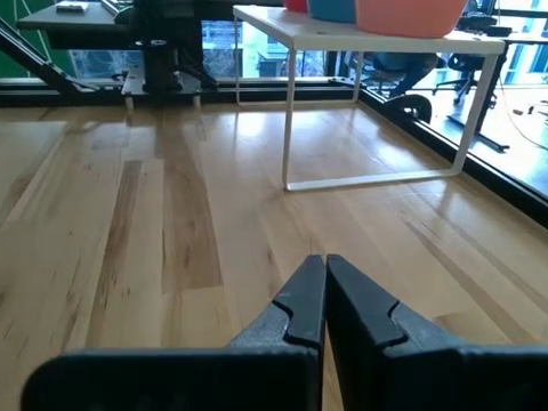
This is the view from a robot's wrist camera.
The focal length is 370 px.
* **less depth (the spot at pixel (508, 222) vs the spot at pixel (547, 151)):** The spot at pixel (508, 222).
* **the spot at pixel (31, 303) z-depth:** 25.9 cm.
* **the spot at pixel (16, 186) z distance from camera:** 38.9 cm.
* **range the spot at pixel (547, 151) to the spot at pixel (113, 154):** 303.0 cm.
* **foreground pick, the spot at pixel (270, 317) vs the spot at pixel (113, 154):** The spot at pixel (270, 317).
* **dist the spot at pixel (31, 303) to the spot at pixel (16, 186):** 18.2 cm.
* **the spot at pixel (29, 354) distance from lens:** 22.5 cm.
